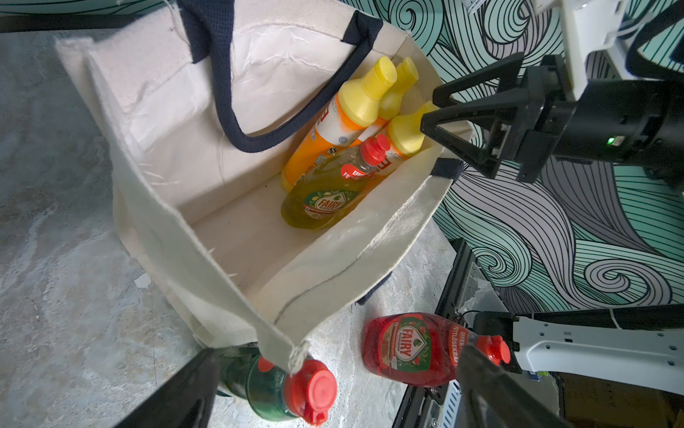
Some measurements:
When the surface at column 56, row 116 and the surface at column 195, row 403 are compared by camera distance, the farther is the surface at column 56, row 116.
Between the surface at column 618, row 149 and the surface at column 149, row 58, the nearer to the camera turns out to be the surface at column 149, row 58.
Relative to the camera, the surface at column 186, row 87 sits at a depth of 14.6 cm.
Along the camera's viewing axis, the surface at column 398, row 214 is 21.6 cm out.
